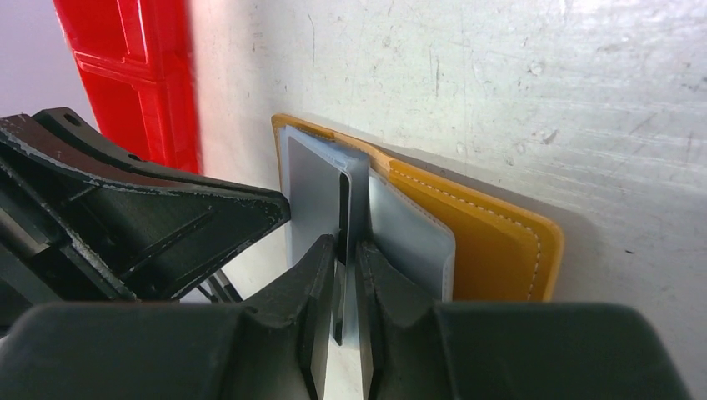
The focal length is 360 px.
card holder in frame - Yes.
